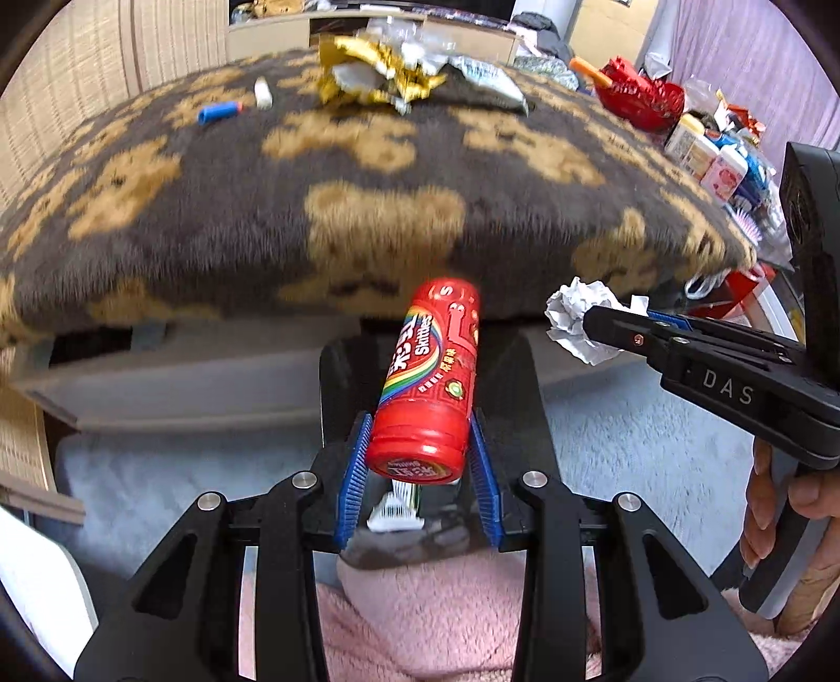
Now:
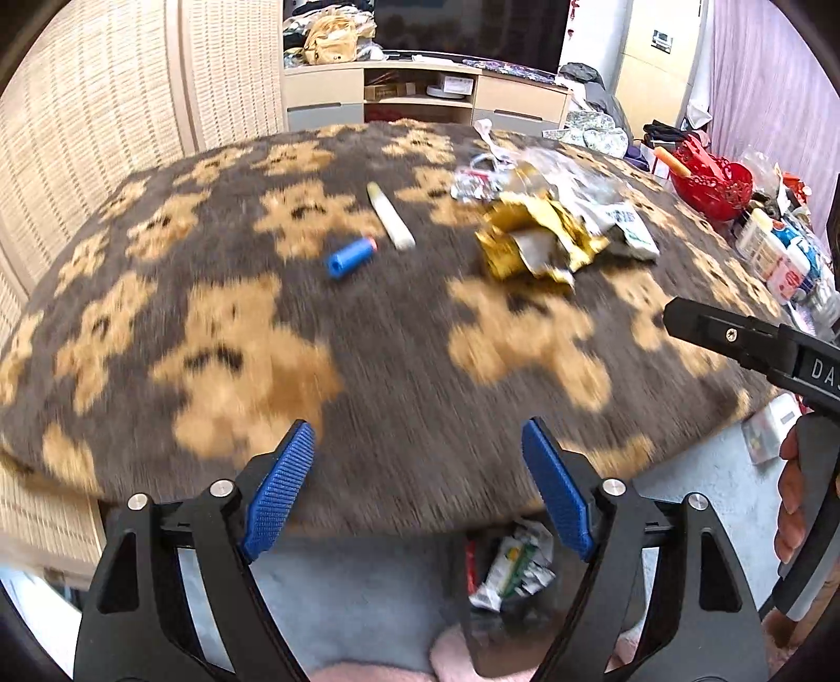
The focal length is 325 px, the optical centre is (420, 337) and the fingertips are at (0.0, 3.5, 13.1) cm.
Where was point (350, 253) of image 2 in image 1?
[215, 107]
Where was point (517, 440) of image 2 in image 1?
[292, 188]
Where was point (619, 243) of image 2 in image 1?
[468, 87]
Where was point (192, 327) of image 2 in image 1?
[102, 177]
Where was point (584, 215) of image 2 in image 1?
[420, 62]
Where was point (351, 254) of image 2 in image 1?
[216, 108]
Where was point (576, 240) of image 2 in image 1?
[415, 82]
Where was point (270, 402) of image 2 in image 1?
[130, 194]
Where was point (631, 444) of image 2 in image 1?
[429, 196]
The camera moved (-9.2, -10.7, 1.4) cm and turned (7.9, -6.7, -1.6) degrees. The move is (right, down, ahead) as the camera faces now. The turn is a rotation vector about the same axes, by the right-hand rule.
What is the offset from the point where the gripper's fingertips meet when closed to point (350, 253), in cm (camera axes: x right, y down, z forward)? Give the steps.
In image 1: (215, 107)
Lens distortion: too large to triangulate
Estimated depth ≈ 19.6 cm
Right of the camera ≈ -4.4 cm
Down from the camera ≈ -5.3 cm
Offset = (right, down, depth) − fingertips = (-4.4, -5.3, 19.6) − (0.0, 3.5, 13.1) = (-4.4, -8.8, 6.5) cm
Between the fingers? no
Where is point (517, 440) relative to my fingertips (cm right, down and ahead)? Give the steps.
In image 1: (292, 188)
Lens distortion: too large to triangulate
Estimated depth ≈ 14.4 cm
Right of the camera ≈ 4.6 cm
Down from the camera ≈ 4.9 cm
Offset = (right, down, depth) − fingertips = (4.6, 4.9, 14.4) − (0.0, 3.5, 13.1) = (4.6, 1.4, 1.3) cm
Between the fingers? maybe
